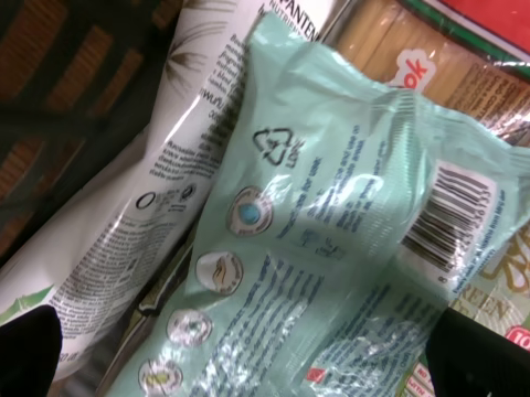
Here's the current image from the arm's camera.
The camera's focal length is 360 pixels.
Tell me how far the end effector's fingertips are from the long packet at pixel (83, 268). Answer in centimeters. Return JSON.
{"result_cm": 4.8}
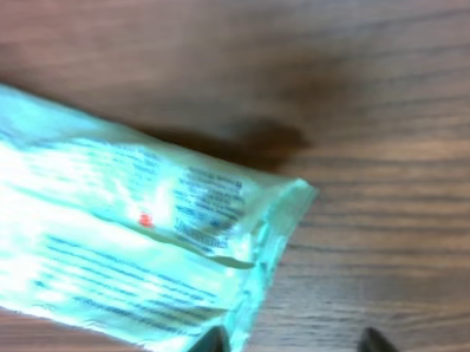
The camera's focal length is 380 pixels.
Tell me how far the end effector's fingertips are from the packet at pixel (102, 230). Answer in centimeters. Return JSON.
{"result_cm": 7.4}
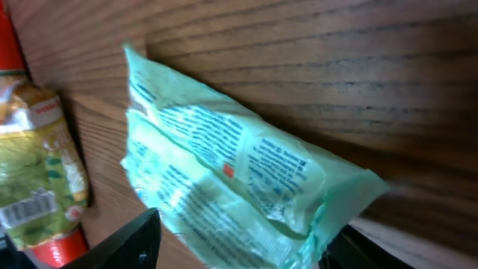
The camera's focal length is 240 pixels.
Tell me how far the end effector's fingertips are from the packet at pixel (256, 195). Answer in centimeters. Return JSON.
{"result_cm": 1.4}
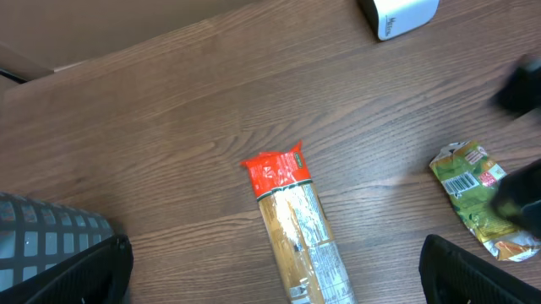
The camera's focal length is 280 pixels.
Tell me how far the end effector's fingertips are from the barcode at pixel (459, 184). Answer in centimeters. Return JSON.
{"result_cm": 31.3}
